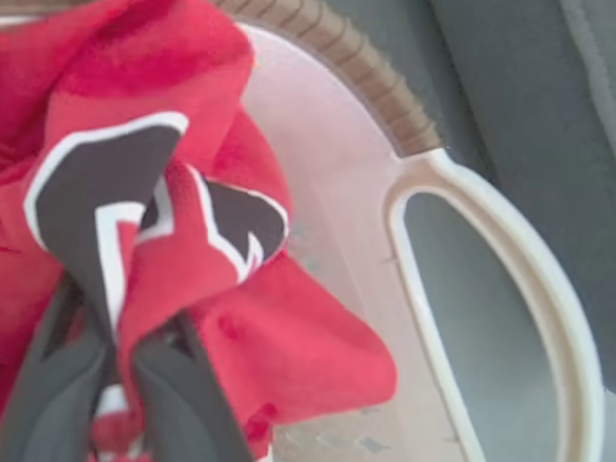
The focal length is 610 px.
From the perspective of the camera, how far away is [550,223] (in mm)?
388

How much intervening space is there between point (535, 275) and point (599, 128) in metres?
0.225

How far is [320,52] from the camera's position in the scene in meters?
0.148

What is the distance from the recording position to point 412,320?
0.596ft

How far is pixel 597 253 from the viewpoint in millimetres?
374

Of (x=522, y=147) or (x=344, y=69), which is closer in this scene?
(x=344, y=69)

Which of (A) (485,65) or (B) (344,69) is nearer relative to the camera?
(B) (344,69)

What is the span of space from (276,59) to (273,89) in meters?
0.010

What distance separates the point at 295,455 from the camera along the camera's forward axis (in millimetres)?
214

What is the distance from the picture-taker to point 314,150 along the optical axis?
0.169m

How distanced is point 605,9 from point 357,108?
22.4 centimetres

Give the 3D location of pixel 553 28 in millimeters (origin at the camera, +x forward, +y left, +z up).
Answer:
(344, -121, 104)

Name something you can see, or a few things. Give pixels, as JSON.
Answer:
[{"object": "red jersey", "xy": [140, 86]}]

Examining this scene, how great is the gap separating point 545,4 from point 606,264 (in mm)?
140

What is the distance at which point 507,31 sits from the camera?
360 mm

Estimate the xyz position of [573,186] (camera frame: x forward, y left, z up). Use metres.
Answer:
(0.370, -0.136, 0.025)

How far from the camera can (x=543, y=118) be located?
0.366 metres
